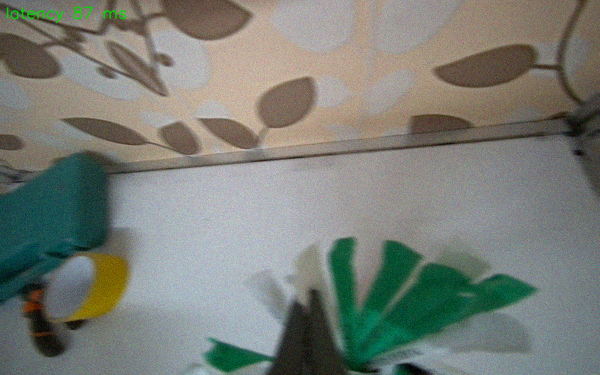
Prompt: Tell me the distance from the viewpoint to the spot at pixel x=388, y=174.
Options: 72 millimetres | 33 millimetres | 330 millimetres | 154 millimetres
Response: 330 millimetres

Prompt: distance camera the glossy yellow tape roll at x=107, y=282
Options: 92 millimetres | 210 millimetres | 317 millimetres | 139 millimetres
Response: 317 millimetres

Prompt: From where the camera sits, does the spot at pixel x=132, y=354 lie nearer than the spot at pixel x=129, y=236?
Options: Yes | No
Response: Yes

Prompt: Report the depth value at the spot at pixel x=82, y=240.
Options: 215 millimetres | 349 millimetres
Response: 349 millimetres

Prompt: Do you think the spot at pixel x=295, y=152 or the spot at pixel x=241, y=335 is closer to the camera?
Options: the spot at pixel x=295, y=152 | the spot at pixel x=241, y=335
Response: the spot at pixel x=241, y=335

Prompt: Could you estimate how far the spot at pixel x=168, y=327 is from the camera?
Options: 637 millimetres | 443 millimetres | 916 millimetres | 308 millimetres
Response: 308 millimetres

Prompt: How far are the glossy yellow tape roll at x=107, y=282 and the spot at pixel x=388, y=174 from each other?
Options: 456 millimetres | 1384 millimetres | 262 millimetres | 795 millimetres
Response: 456 millimetres

